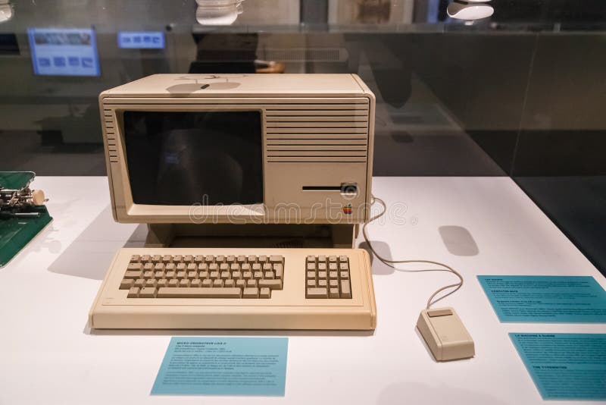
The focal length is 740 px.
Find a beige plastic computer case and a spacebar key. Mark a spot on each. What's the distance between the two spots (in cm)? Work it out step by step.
Beige plastic computer case: at (290, 149), depth: about 131.7 cm
Spacebar key: at (198, 292), depth: about 125.4 cm
Difference across the image: about 28.9 cm
Depth difference = 131.7 - 125.4 = 6.3 cm
Straight-line distance = sqrt(difference across the image^2 + depth difference^2) = sqrt(28.9^2 + 6.3^2) = 29.6 cm
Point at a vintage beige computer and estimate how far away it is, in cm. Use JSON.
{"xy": [239, 202], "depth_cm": 137.4}
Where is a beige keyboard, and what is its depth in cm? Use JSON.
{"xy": [237, 289], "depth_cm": 125.8}
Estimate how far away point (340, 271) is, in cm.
128.7
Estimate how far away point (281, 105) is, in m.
1.291
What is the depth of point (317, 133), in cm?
130.6
